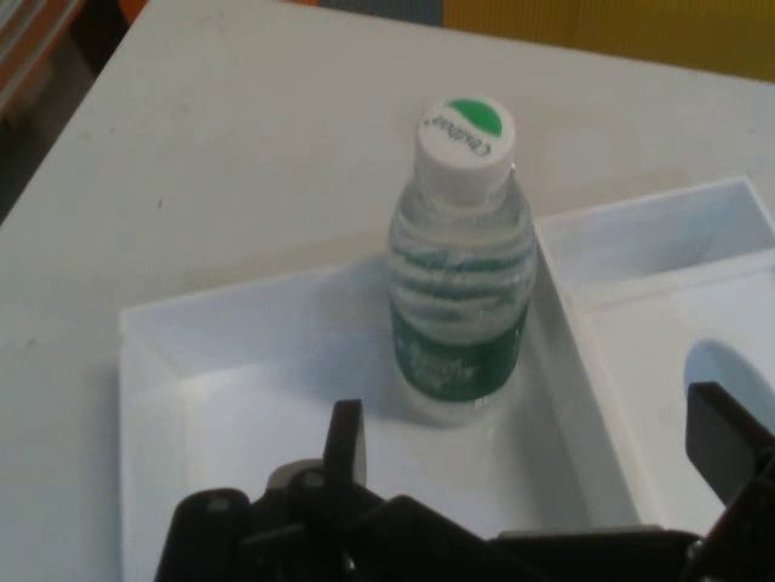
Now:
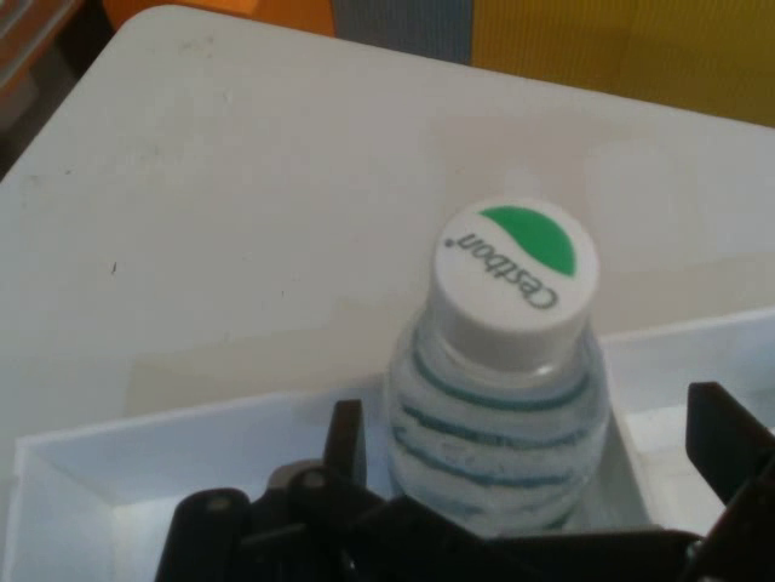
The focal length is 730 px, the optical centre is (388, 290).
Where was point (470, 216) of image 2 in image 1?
[438, 106]
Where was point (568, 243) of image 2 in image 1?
[497, 118]
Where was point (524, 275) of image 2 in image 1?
[471, 138]
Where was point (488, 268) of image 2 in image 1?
[450, 135]
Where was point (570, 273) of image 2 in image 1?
[498, 135]
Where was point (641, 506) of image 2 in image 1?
[570, 328]
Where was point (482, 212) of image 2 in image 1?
[445, 104]
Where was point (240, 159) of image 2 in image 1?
[254, 113]
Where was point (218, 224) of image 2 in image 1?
[241, 167]
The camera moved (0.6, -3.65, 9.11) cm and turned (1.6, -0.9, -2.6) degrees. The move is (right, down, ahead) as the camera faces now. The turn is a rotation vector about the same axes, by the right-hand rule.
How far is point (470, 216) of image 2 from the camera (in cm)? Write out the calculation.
Same point in image 1: (438, 106)
Lens distortion: small
With the camera's turn undone = (438, 106) rotated by (-1.6, 0.9, 2.6) degrees = (457, 130)
Disparity in y = 130 - 216 = -86 px
Pixels from centre = 130 - 290 = -160 px
Depth = (focal length × move down - pixels from centre × move ahead) / disparity = (730 × (-3.65) - (-160) × 9.11) / (-86) = (-2664.5 - (-1457.6)) / (-86) = -1206.9 / (-86) = 14.0 cm
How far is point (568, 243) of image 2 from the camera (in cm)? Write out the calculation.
Same point in image 1: (497, 118)
Lens distortion: small
With the camera's turn undone = (497, 118) rotated by (-1.6, 0.9, 2.6) degrees = (515, 144)
Disparity in y = 144 - 243 = -99 px
Pixels from centre = 144 - 290 = -146 px
Depth = (focal length × move down - pixels from centre × move ahead) / disparity = (730 × (-3.65) - (-146) × 9.11) / (-99) = (-2664.5 - (-1330.06)) / (-99) = -1334.44 / (-99) = 13.5 cm
